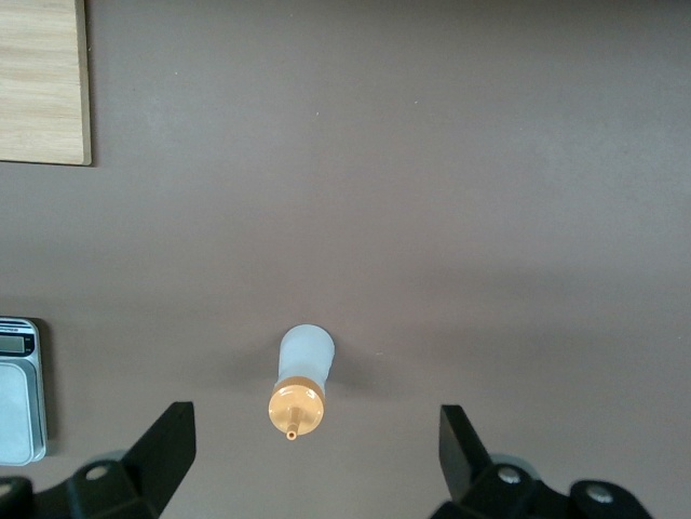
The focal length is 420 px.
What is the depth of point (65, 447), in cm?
58.8
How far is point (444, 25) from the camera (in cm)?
48.0
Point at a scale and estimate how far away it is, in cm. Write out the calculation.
Position in the image: (23, 404)
Endpoints: (23, 319), (23, 464)
Apparent size = 464 − 319 = 145 px
True size ≈ 19.7 cm
Distance from the camera = focal length × true size ÷ apparent size = 420 × 19.7 ÷ 145 = 57.1 cm
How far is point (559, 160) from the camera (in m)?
0.50
